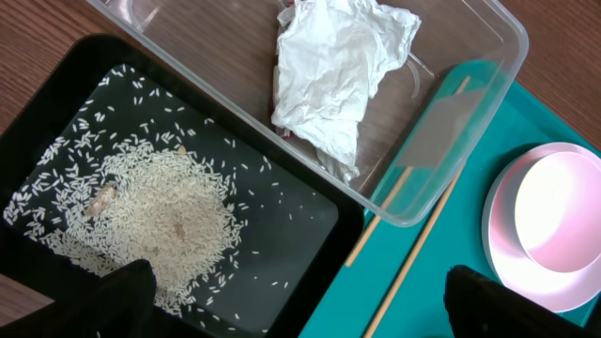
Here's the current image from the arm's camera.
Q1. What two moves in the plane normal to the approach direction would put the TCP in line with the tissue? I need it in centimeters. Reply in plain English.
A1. Jog 3.5 centimetres right and 5.7 centimetres up.

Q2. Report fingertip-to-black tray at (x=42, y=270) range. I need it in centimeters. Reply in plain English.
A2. About 25.6 centimetres straight-line.

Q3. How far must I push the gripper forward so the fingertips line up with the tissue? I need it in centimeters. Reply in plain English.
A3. Something like 20.6 centimetres.

